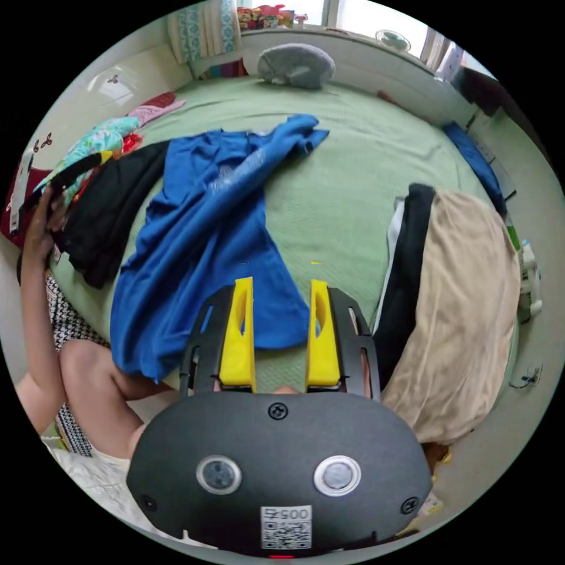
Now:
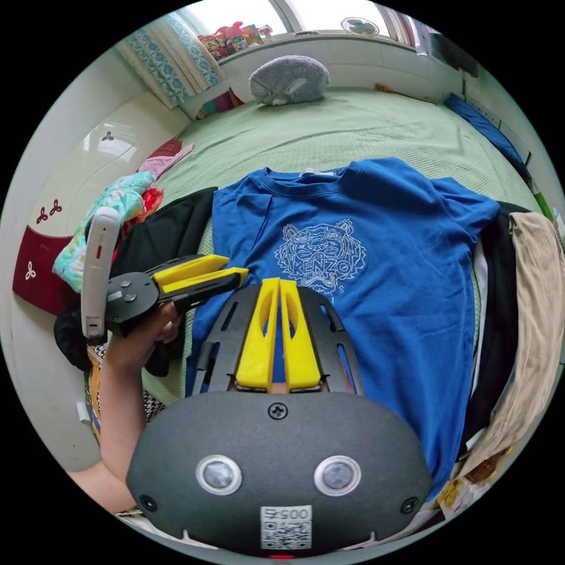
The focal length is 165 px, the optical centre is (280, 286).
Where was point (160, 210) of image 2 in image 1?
[134, 152]
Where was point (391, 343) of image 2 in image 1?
[275, 268]
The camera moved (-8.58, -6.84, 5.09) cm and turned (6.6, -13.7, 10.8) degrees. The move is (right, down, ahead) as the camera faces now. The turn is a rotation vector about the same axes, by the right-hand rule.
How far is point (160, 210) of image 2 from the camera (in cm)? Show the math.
Same point in image 1: (134, 152)
Lens distortion: too large to triangulate
Depth by eye ≈ 34.2 cm
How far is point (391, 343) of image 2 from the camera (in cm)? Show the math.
Same point in image 1: (275, 268)
Lens distortion: too large to triangulate
Depth by eye ≈ 15.9 cm
